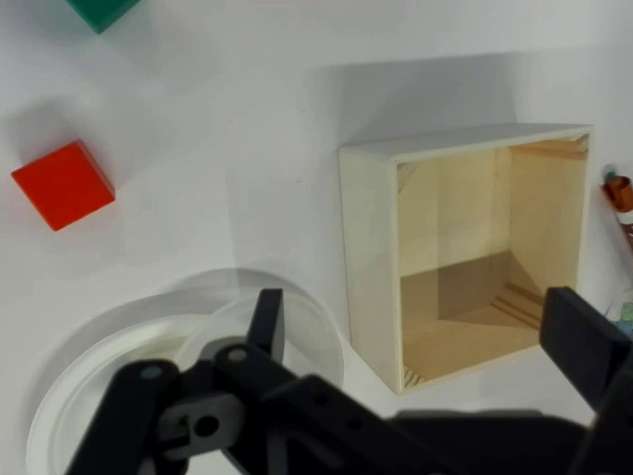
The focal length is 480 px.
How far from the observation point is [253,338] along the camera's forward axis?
12.6 centimetres

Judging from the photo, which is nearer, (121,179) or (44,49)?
(44,49)

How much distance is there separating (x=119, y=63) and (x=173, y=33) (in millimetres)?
30

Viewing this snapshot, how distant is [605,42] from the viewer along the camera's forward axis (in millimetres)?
332

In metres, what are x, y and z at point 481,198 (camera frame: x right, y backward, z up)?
(0.113, -0.328, 0.026)

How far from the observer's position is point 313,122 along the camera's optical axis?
0.894 feet

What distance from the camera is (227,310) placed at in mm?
264

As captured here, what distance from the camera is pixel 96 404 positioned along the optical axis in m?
0.264

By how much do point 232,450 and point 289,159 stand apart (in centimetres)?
18.4

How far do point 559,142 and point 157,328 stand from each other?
0.257m

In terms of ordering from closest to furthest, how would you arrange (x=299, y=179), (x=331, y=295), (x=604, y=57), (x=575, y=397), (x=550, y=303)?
(x=550, y=303) → (x=299, y=179) → (x=331, y=295) → (x=604, y=57) → (x=575, y=397)

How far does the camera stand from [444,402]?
0.368 meters

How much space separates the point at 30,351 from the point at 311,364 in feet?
0.501

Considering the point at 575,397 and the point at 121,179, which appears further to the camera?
the point at 575,397

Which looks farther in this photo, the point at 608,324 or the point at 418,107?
the point at 418,107

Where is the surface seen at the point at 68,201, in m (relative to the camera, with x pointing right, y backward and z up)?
(-0.106, -0.210, 0.015)

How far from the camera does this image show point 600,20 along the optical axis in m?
0.325

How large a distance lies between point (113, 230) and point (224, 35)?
11.3 cm

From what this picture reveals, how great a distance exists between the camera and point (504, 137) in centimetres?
25.4

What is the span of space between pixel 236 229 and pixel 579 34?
0.263m

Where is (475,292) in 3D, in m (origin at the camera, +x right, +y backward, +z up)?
(0.115, -0.345, -0.040)

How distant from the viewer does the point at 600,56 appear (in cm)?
33.3

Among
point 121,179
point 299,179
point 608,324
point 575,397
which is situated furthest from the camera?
point 575,397
